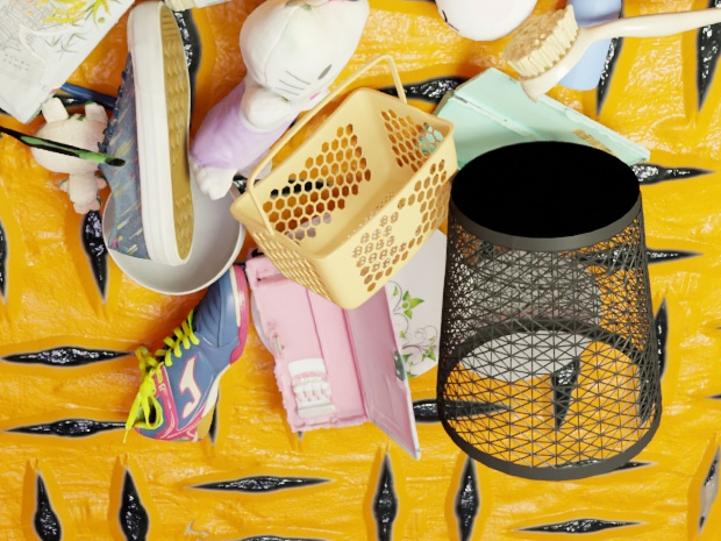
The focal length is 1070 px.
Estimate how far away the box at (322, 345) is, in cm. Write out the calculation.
Edges: (252, 256), (418, 457)
Actual span ≈ 26.2 cm
Apparent span = √((418 - 252)² + (457 - 256)²) = 261 px
Distance from the camera = focal length · actual span / apparent span = 1070 · 26.2 / 261 = 107.4 cm
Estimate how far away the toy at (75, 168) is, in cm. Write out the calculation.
Edges: (89, 103), (81, 214)
Actual span ≈ 10.4 cm
Apparent span = √((89 - 81)² + (214 - 103)²) = 111 px
Distance from the camera = focal length · actual span / apparent span = 1070 · 10.4 / 111 = 100.3 cm
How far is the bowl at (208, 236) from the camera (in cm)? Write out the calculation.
Edges: (104, 234), (246, 234)
Actual span ≈ 13.5 cm
Apparent span = 246 - 104 = 142 px
Distance from the camera = focal length · actual span / apparent span = 1070 · 13.5 / 142 = 101.7 cm
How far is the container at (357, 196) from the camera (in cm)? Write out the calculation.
Edges: (444, 119), (286, 277)
Actual span ≈ 19.7 cm
Apparent span = √((444 - 286)² + (277 - 119)²) = 223 px
Distance from the camera = focal length · actual span / apparent span = 1070 · 19.7 / 223 = 94.5 cm
